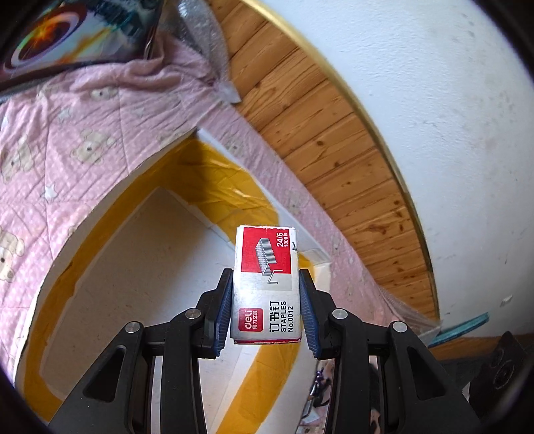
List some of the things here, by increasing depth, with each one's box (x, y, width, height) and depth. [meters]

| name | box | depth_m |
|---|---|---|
| white cardboard box | [230, 226, 71, 118] | 0.099 |
| clear plastic bubble wrap | [378, 286, 63, 60] | 0.736 |

